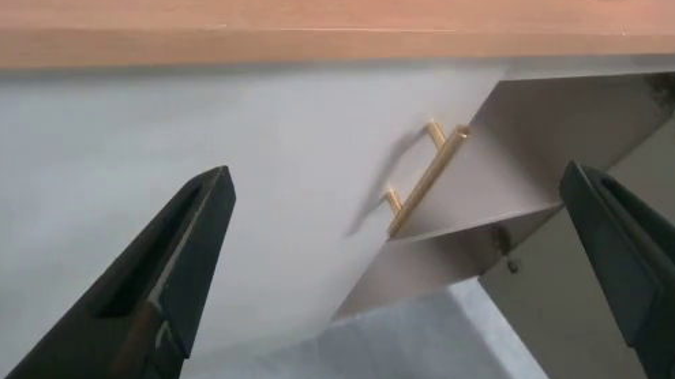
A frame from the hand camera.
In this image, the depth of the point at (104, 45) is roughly 0.145 m.
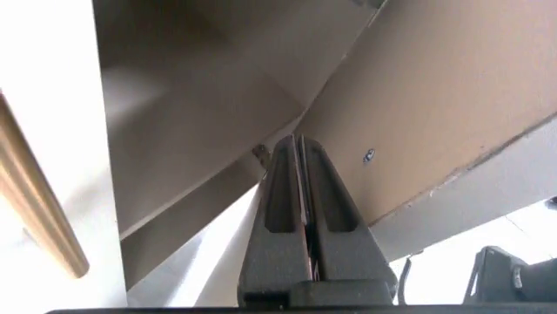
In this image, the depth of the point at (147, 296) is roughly 0.601 m.
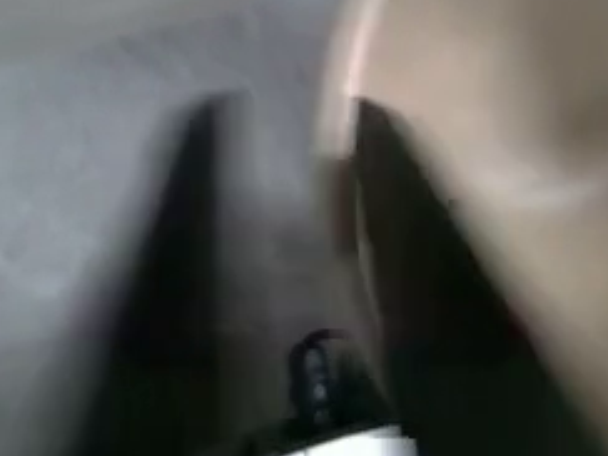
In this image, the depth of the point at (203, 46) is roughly 0.672 m.
